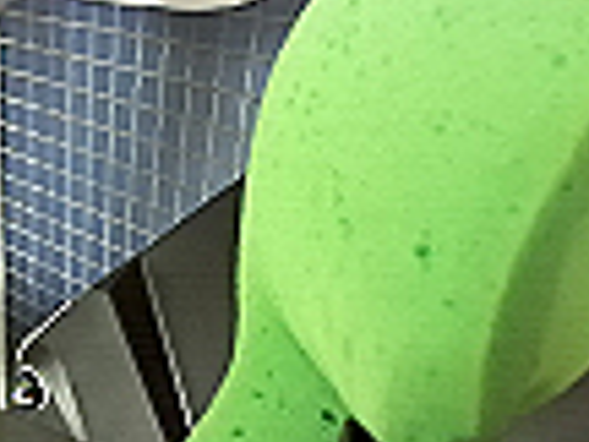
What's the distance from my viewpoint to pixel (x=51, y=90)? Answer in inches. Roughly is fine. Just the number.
34
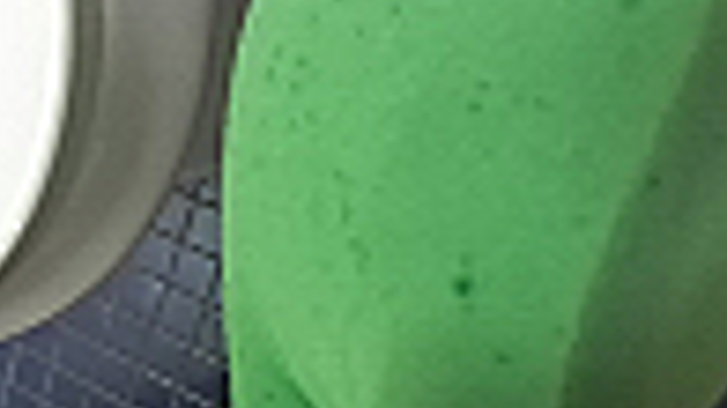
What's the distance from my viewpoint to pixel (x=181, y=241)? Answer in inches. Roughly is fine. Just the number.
27
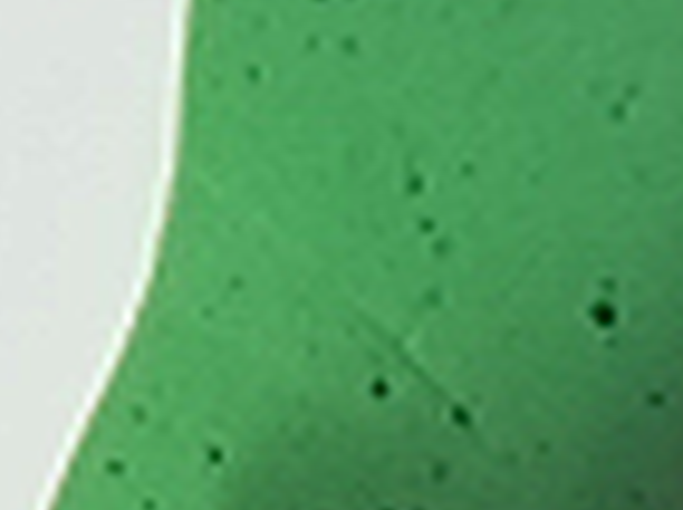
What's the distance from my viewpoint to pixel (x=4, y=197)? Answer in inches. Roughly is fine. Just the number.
10
